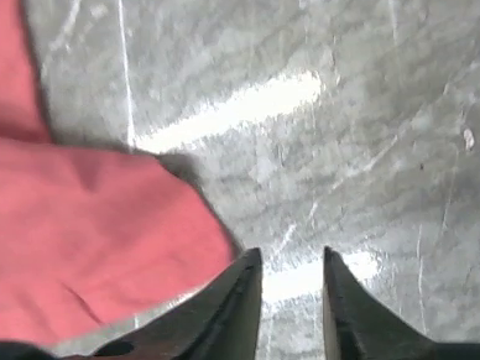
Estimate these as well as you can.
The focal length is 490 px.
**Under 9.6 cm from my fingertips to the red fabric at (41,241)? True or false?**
False.

